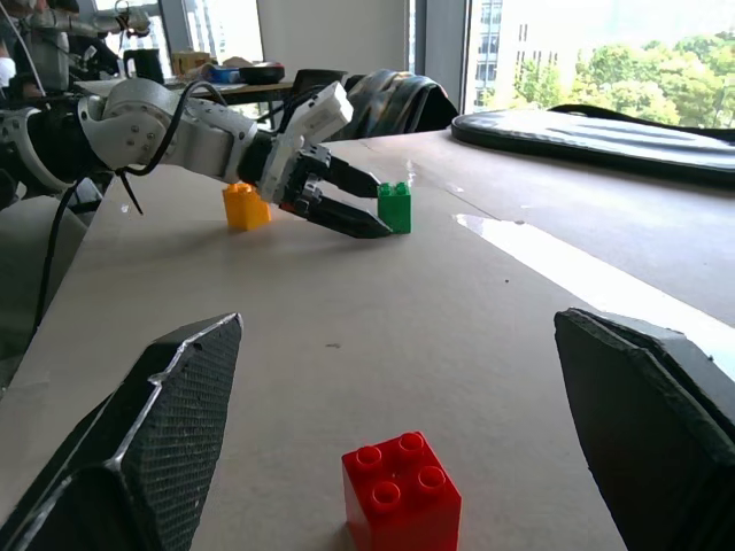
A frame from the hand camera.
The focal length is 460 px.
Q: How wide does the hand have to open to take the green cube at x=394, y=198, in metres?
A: 0.029 m
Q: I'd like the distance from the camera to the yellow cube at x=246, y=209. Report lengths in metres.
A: 0.435 m
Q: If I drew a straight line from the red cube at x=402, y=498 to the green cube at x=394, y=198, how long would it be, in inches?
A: 11.7 in
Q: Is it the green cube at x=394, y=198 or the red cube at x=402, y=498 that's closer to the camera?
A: The red cube
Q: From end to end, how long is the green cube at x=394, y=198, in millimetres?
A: 42 mm
